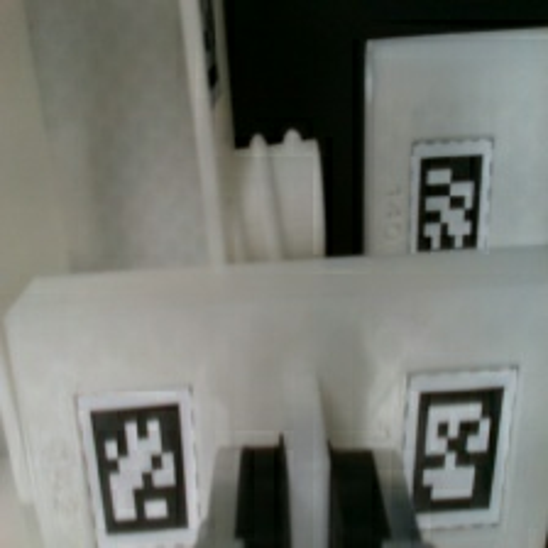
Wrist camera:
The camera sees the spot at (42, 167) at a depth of 13.2 centimeters.
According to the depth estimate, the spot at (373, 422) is 8.1 centimeters from the camera.
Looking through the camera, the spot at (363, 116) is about 13.1 centimeters away.
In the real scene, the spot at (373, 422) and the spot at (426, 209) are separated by 7.1 centimeters, point to point.
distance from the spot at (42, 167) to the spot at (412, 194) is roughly 12.7 centimeters
